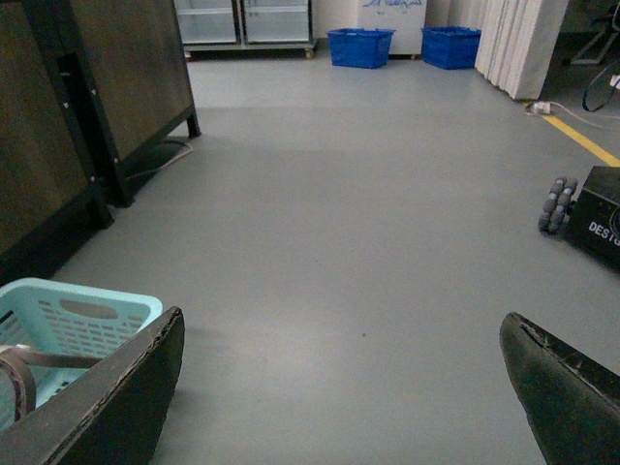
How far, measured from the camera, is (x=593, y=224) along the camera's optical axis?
92.9 centimetres

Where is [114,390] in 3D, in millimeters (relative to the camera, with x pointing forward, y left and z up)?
(69, 35, -28)

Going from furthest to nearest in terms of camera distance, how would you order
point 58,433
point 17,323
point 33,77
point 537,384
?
point 33,77
point 17,323
point 537,384
point 58,433

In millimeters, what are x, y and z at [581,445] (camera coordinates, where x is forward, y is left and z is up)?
(74, -52, -40)

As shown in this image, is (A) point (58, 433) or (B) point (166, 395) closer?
(A) point (58, 433)

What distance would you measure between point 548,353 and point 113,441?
0.088m

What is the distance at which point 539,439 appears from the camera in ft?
0.281

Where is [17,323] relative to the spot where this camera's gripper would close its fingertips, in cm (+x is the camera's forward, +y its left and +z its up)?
(51.9, 48.2, -11.7)

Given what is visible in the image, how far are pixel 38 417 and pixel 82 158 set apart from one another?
1164mm

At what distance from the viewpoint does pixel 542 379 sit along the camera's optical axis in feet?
0.272

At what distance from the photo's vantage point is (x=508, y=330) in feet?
0.316

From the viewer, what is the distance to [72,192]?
39.47 inches

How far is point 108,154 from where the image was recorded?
3.714ft

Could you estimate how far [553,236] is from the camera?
1.056 meters

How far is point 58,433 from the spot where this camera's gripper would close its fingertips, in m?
0.063

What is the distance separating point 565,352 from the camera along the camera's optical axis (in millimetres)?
81

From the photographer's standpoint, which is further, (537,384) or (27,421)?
(537,384)

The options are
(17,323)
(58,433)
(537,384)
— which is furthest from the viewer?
(17,323)

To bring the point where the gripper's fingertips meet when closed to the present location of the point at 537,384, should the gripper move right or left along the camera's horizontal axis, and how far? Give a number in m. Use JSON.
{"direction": "right", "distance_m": 0.043}

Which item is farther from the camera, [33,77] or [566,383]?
[33,77]

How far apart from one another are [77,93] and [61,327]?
69.9cm

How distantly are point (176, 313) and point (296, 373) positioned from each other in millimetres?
646

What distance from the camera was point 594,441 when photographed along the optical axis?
0.071 metres

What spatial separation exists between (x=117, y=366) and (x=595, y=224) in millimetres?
1118

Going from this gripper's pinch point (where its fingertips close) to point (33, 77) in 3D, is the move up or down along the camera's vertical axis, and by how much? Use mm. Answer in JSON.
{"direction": "up", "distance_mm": 386}

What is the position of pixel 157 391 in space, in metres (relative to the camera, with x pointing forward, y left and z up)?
(0.084, 0.034, -0.034)
